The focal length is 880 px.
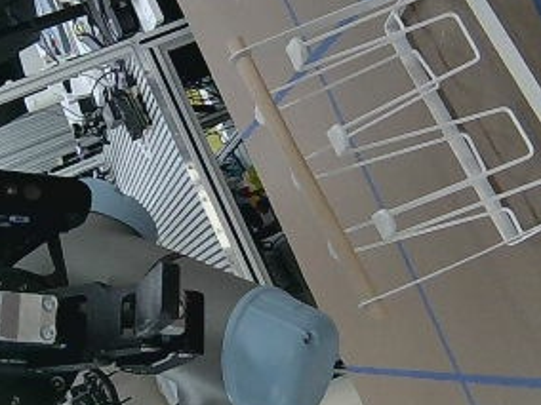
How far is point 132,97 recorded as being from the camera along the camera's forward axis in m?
2.138

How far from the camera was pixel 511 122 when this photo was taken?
0.725 m

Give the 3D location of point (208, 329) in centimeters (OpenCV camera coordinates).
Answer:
(-4.0, 8.2, 56.0)

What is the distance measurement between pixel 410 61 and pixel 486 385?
367 mm

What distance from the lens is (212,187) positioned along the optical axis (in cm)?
200.7

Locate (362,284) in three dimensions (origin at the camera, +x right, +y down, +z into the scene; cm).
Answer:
(6.9, 6.3, 67.8)

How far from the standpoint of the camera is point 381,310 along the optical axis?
3.538ft

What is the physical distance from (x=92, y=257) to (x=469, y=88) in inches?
14.65

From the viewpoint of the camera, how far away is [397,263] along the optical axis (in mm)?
1039

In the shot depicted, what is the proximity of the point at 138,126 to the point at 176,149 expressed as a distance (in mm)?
222

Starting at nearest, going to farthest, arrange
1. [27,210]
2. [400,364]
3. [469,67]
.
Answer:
[27,210] < [469,67] < [400,364]

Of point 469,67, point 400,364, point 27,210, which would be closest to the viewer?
point 27,210

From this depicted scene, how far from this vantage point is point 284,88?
1.137 m

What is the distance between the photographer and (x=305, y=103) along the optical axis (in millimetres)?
1111

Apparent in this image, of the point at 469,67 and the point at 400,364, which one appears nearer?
the point at 469,67

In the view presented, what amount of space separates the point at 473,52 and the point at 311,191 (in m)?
0.175

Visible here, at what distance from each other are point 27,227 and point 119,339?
0.249 ft

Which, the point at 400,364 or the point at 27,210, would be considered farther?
the point at 400,364

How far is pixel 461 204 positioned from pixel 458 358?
232mm

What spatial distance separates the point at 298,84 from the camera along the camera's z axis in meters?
1.102

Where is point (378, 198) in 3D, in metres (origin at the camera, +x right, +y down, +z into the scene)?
(0.122, -0.004, 1.025)

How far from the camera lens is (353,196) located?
108.6 cm
